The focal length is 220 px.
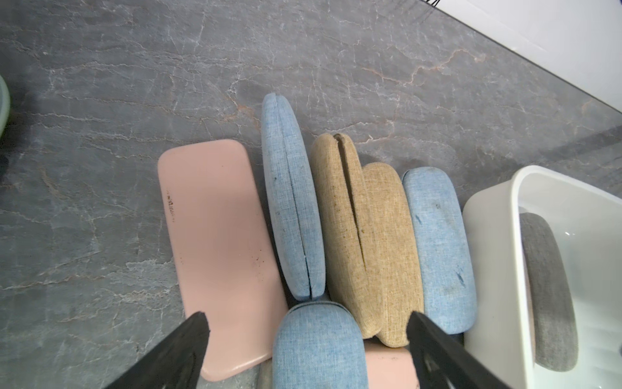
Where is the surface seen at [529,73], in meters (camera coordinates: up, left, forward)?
(0.217, -0.413, 0.406)

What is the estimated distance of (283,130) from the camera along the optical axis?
16.7 cm

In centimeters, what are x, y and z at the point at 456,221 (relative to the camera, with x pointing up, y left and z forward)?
(-2.5, -15.5, 22.8)

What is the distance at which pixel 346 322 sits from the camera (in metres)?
0.143

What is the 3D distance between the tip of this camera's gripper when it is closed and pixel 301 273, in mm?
54

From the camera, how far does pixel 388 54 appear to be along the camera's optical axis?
0.306 metres

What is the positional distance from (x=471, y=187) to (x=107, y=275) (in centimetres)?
40.4

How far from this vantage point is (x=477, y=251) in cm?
24.1

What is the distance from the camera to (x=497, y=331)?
201mm

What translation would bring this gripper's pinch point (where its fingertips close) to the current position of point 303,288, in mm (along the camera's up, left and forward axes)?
(-9, 4, 55)

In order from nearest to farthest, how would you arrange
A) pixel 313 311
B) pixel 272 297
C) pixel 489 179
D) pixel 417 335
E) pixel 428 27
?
pixel 417 335
pixel 313 311
pixel 272 297
pixel 489 179
pixel 428 27

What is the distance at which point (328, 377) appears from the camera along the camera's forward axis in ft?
0.425

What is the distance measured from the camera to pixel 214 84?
222 mm

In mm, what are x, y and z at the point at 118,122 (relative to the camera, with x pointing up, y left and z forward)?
(61, 166, 189)

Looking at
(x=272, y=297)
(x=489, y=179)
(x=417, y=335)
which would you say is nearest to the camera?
(x=417, y=335)

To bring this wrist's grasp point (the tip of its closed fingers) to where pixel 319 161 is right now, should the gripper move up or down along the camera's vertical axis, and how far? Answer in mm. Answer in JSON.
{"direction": "up", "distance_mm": 79}

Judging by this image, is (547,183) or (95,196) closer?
(95,196)

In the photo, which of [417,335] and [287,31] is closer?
[417,335]

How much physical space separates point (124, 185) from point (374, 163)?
0.228 metres

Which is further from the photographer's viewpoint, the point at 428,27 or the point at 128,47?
the point at 428,27

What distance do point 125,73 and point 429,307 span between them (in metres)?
0.355

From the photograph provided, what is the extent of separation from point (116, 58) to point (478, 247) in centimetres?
40.5

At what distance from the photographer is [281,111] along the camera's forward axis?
171mm

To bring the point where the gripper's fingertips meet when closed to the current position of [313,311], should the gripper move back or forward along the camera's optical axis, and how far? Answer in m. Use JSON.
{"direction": "forward", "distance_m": 0.048}

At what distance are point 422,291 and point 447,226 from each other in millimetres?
67

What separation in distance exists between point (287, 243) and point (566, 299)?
1.082 ft

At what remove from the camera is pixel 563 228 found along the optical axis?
1.005ft
